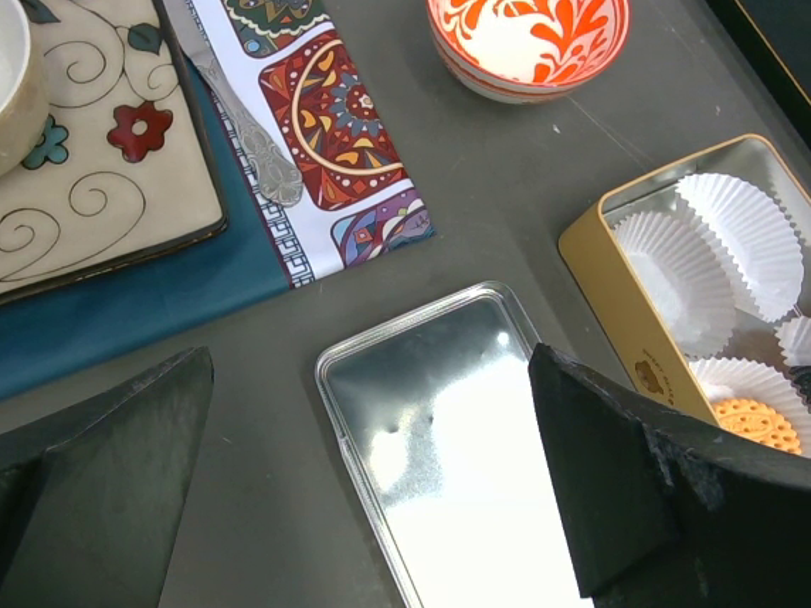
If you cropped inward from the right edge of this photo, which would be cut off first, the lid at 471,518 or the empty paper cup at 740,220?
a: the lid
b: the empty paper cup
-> b
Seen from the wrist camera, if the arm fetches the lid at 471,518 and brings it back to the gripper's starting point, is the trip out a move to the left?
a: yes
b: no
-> b
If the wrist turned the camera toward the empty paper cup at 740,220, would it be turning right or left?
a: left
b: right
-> b
